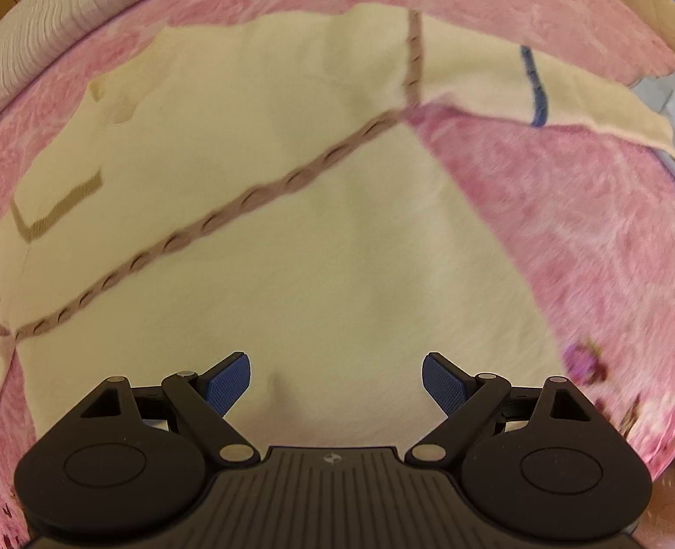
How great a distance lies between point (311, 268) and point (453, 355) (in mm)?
105

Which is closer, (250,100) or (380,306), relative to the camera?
(380,306)

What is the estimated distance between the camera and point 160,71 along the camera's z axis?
273 mm

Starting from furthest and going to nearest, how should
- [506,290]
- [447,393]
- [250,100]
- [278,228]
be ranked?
[250,100]
[278,228]
[506,290]
[447,393]

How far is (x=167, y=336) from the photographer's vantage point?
7.54 inches

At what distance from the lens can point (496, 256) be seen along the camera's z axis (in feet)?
0.651

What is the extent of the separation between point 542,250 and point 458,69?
187 mm

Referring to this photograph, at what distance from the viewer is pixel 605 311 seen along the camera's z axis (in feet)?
0.586

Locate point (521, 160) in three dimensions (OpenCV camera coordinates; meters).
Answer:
(0.147, -0.092, 0.216)

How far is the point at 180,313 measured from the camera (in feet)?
0.646

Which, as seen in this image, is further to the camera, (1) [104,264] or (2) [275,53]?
(2) [275,53]

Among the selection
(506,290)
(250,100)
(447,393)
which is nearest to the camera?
(447,393)

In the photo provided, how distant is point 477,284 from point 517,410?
128mm

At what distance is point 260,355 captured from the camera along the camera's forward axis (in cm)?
19.5

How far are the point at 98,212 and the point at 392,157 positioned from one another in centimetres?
25.9

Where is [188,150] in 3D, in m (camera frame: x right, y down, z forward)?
(-0.128, -0.108, 0.243)

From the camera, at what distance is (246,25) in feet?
0.917

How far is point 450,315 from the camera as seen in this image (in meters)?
0.192

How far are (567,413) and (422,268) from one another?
0.460 ft

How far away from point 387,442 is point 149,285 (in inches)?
7.52

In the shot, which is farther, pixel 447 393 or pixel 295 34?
pixel 295 34

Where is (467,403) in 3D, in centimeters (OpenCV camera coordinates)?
(3.4, 3.4, 7.5)

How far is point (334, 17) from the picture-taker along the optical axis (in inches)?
10.76
